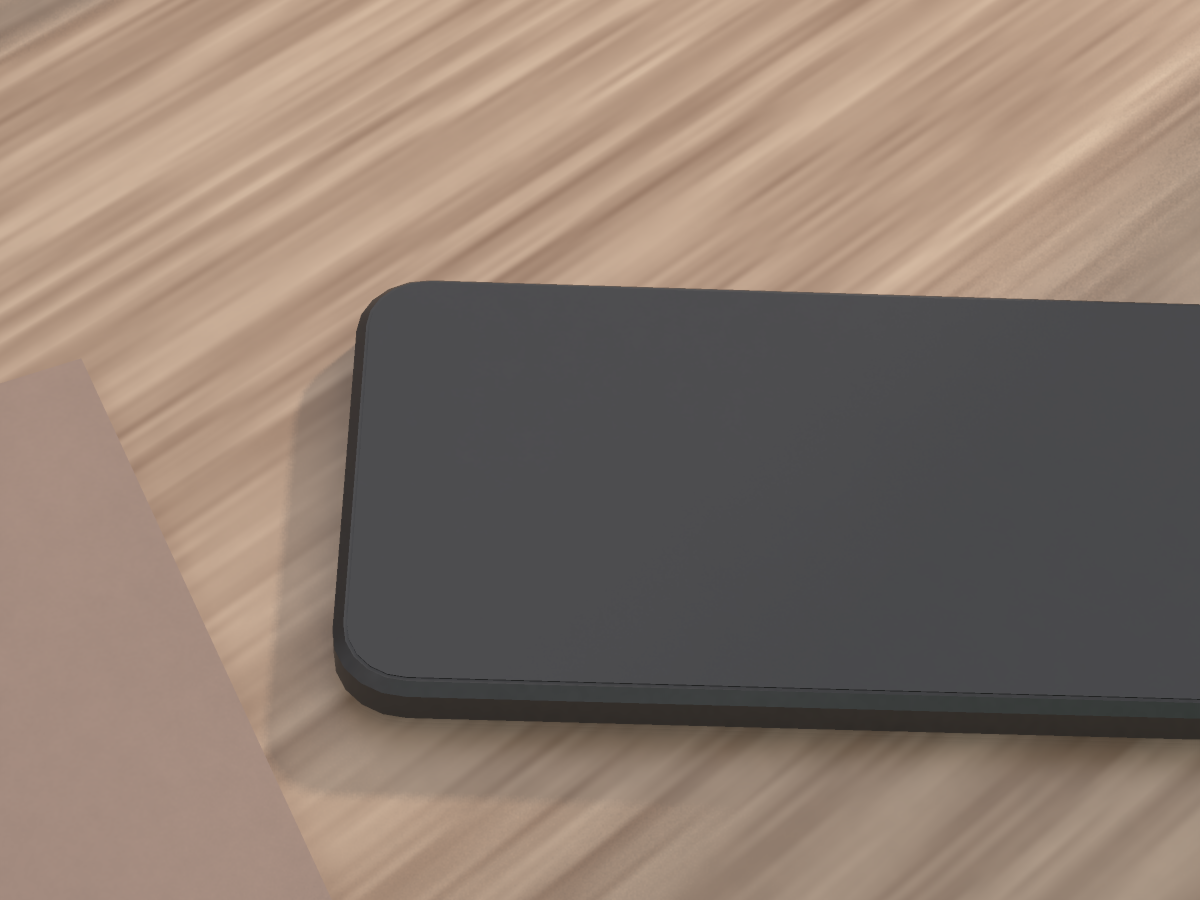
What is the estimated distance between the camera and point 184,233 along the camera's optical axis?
0.45 m

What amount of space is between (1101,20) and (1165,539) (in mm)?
115

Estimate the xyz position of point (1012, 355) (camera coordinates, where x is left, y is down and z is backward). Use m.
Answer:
(-0.060, -0.014, -0.425)

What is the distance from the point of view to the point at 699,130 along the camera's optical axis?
1.521 ft

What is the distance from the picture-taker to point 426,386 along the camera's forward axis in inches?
16.41

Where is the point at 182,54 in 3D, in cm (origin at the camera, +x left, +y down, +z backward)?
(6.7, -6.4, -47.0)

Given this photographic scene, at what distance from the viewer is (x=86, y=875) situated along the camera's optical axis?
14.58 inches

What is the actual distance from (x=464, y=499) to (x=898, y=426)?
6.3 centimetres

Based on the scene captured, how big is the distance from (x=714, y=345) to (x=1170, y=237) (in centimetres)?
7.9

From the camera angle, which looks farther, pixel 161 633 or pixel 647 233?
pixel 647 233

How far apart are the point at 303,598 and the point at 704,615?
0.06 metres

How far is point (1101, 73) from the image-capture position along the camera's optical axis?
47.5cm

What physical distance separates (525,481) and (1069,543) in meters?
0.08

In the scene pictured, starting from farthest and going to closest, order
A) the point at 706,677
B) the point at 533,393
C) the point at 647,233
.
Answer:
1. the point at 647,233
2. the point at 533,393
3. the point at 706,677

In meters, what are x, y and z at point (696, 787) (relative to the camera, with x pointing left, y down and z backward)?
(-0.013, 0.045, -0.386)

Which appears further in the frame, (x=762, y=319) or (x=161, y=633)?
(x=762, y=319)

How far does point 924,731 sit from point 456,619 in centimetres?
6.4

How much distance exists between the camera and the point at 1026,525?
1.329 ft

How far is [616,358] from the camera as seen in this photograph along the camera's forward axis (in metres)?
0.42

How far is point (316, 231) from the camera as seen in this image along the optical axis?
1.465 feet

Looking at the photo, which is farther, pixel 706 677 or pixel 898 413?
pixel 898 413

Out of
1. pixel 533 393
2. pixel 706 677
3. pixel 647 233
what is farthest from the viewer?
pixel 647 233

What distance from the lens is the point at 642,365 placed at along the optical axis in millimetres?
421
